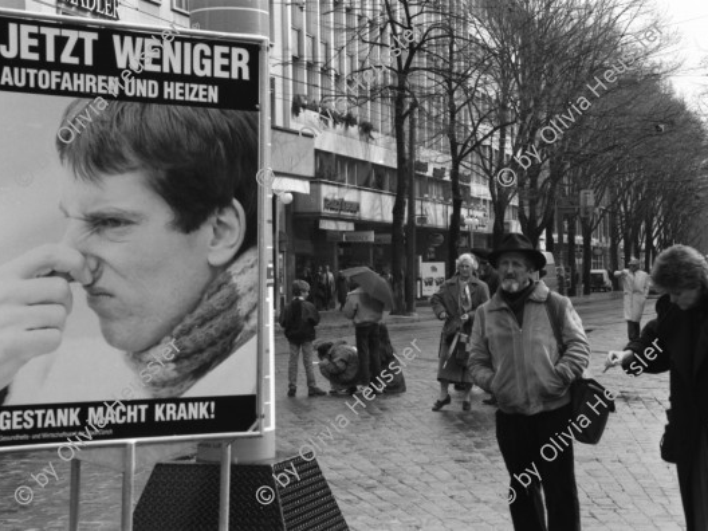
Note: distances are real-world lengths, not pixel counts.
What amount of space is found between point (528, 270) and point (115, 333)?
2426 mm

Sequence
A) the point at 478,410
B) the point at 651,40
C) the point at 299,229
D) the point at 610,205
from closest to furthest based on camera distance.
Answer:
the point at 478,410 → the point at 651,40 → the point at 299,229 → the point at 610,205

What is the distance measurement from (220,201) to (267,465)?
132 centimetres

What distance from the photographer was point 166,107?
4430 mm

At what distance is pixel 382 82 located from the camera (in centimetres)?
4214

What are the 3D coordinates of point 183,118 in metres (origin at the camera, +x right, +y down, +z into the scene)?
(-0.66, -0.56, 4.48)

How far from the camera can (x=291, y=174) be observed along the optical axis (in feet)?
126

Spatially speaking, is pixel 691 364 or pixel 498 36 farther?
pixel 498 36

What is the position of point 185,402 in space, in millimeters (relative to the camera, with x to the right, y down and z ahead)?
(-660, 539, 4575)

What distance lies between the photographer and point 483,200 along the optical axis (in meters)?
69.7

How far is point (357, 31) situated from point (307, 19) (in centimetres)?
876

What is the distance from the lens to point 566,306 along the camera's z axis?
6017 millimetres

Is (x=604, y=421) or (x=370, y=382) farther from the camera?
(x=370, y=382)

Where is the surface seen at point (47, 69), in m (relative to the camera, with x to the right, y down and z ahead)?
(-1.10, -0.70, 4.18)

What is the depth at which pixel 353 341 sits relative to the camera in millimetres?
25439

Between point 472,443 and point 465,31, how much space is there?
95.3ft

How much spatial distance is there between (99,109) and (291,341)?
1046 cm

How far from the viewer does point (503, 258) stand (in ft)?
19.8

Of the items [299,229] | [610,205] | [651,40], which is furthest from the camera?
[610,205]

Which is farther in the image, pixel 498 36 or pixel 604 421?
pixel 498 36

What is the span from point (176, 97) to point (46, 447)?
1.39 m

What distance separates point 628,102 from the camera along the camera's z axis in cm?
3867

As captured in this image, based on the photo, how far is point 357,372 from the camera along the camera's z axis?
14.4 metres
